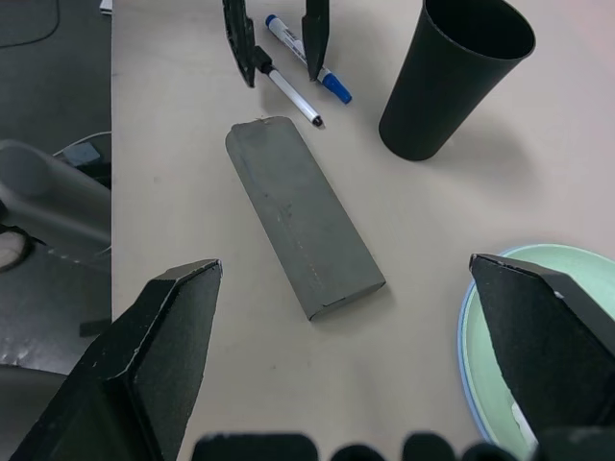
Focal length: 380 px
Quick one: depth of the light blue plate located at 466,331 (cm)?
~25.1 centimeters
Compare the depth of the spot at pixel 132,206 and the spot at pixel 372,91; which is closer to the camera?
the spot at pixel 132,206
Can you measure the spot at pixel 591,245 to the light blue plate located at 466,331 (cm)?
~17.0 centimeters
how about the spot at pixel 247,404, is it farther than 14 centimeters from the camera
yep
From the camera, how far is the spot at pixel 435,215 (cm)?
~30.6 centimeters
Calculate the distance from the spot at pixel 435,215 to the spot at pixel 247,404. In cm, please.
~20.1 centimeters
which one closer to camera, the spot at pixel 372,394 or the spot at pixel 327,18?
the spot at pixel 372,394
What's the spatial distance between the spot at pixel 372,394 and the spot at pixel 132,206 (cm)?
~20.3 centimeters
